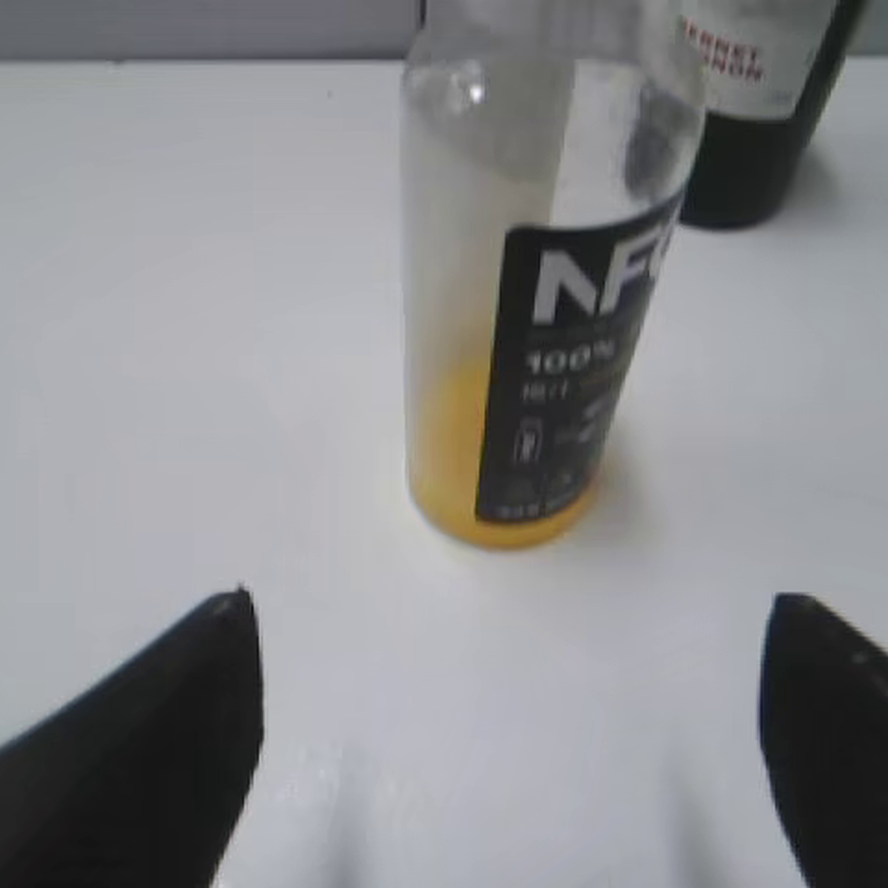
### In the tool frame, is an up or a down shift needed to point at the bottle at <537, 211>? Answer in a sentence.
To aim directly at the bottle at <537, 211>, the end effector must shift, in its own frame, up.

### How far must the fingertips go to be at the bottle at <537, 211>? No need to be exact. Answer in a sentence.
Distance from the claw tips to the bottle at <537, 211> is estimated at 7 cm.

